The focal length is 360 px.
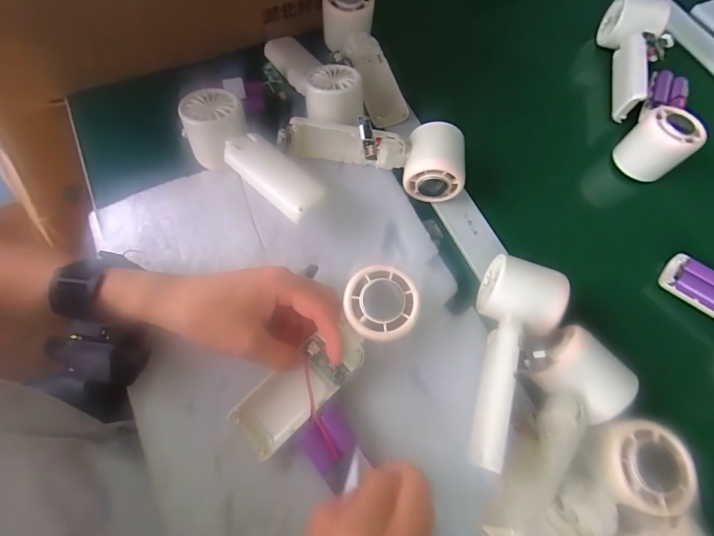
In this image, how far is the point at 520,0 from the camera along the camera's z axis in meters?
1.01

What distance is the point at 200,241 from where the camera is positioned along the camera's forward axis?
325 mm

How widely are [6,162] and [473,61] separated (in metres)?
1.28

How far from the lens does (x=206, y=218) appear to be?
33.1cm

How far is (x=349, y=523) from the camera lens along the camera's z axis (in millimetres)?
184

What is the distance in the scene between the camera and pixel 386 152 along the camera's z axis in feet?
1.10

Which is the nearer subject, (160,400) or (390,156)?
(160,400)

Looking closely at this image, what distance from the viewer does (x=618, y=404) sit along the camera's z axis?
10.32 inches

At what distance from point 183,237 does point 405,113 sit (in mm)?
257

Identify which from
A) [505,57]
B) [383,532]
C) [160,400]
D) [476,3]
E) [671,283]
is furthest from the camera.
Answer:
[505,57]

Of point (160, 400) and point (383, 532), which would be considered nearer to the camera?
point (383, 532)

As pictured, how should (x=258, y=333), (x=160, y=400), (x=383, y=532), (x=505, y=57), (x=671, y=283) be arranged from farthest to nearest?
1. (x=505, y=57)
2. (x=671, y=283)
3. (x=160, y=400)
4. (x=258, y=333)
5. (x=383, y=532)

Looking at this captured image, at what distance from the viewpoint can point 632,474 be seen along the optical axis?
23.7cm

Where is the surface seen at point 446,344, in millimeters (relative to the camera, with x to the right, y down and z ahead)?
(76, 65, 307)

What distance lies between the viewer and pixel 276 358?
25.5 centimetres

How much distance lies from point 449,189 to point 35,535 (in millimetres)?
381

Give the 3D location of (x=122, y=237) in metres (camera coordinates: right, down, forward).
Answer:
(-0.212, -0.027, 0.326)

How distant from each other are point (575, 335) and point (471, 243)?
12.1 cm

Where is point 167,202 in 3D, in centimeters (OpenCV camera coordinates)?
(-17.5, -6.0, 33.3)

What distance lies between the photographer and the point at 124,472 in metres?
0.27

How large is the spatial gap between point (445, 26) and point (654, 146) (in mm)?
983

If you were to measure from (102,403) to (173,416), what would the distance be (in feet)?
0.54
